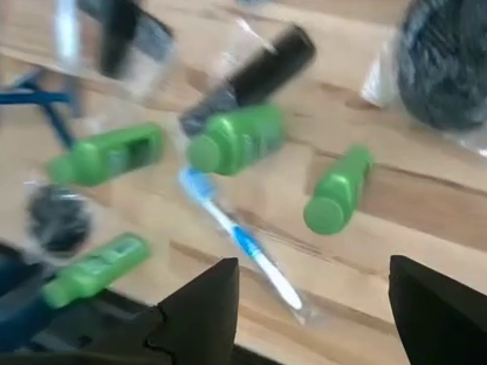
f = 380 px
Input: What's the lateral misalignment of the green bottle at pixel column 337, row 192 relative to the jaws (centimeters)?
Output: right by 1.9 centimeters
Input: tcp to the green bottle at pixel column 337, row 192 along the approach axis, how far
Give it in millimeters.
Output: 98 millimeters
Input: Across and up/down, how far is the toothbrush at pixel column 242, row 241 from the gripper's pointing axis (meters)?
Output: left by 0.046 meters; down by 0.092 meters
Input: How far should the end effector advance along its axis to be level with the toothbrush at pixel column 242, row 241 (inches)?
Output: 8.1 inches
